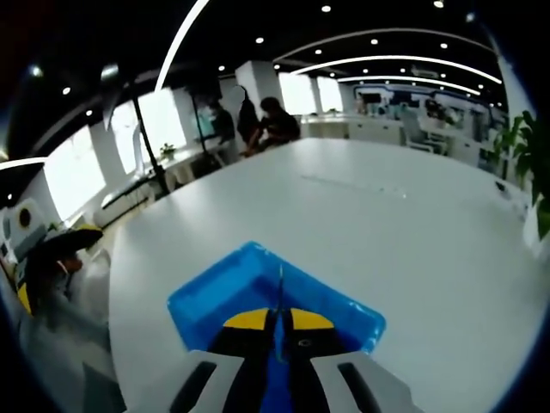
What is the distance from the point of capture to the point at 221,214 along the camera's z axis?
403mm

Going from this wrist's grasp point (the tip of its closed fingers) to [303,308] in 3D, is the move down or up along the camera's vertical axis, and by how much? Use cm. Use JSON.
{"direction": "down", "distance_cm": 2.9}

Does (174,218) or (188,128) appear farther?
(188,128)

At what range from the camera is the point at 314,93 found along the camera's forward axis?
14.855 feet

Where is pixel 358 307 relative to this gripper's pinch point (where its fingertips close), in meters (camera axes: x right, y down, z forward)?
(0.057, 0.003, -0.011)

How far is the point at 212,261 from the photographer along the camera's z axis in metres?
0.27

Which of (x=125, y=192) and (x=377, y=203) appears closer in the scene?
(x=377, y=203)

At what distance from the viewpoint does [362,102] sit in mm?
3789

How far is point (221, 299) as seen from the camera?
0.20m

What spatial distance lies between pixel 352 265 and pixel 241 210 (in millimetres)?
269

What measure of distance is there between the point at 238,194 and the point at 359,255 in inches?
13.96

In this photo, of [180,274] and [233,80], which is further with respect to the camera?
[233,80]

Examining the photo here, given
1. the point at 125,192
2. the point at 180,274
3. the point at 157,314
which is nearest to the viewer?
the point at 157,314

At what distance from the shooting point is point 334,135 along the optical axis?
2740 millimetres

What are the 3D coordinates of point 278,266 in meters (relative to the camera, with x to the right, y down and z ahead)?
(0.001, 0.046, 0.180)

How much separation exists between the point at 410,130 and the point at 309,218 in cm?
173.8

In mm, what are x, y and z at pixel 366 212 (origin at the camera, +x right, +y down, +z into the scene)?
(163, -14, 304)

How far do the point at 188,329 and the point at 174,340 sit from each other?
0.06m

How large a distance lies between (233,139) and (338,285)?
2.33 metres

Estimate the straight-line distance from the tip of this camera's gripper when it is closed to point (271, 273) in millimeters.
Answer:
73

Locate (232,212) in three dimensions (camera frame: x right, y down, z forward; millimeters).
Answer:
(-101, -19, 402)

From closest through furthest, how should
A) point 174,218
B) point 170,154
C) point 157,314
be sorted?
point 157,314
point 174,218
point 170,154

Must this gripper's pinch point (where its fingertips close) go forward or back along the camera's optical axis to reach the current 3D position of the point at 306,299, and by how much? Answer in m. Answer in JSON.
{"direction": "forward", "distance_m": 0.037}

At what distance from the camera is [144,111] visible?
258.5cm

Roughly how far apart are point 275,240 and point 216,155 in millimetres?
2125

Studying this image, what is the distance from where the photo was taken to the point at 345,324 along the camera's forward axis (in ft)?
0.42

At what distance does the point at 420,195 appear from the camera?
31.4cm
